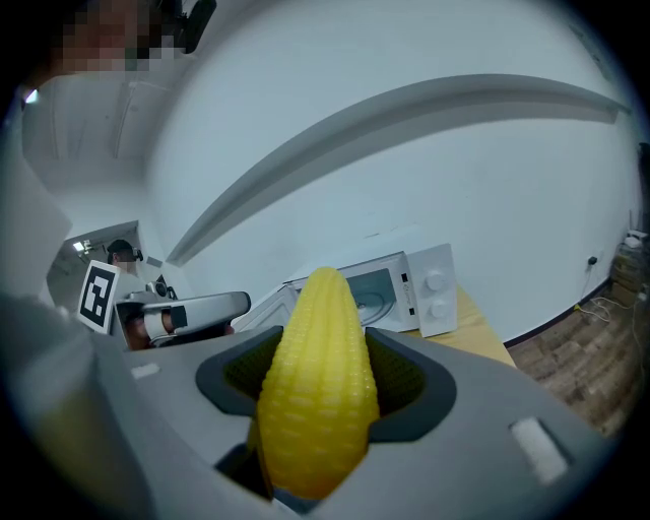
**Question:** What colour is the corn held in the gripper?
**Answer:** The corn is yellow.

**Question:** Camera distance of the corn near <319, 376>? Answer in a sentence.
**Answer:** It's roughly 7.5 centimeters from the lens.

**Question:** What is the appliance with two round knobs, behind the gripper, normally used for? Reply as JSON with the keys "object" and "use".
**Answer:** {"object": "microwave", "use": "heating food"}

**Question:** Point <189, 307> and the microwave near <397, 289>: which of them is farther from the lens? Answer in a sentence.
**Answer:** The microwave near <397, 289> is deeper.

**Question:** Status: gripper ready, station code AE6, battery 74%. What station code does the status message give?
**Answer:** The station code is AE6.

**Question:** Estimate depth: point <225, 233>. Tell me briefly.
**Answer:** 103.3 centimeters, roughly.

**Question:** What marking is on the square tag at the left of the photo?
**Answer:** It has a blocky black-and-white pattern, like a printed tracking marker.

